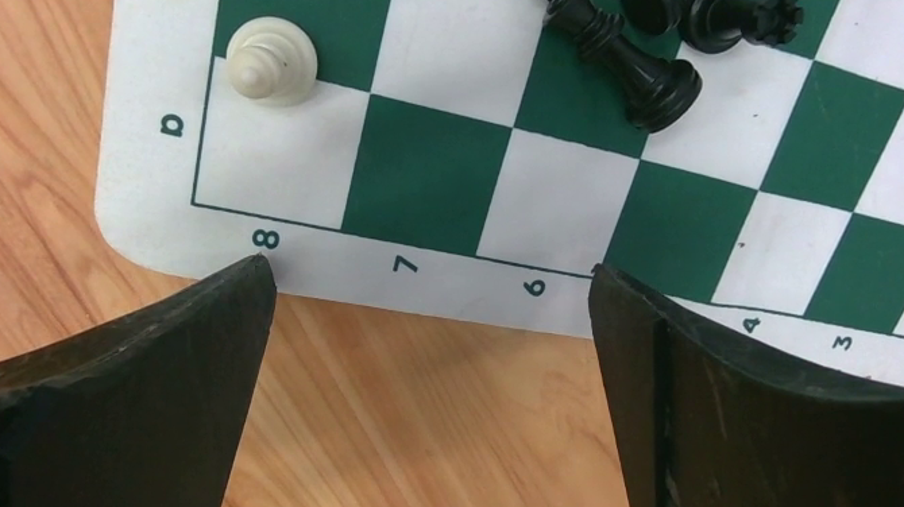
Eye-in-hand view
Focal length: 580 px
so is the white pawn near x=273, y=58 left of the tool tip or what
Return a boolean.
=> True
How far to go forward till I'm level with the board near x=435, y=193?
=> Around 1.7 cm.
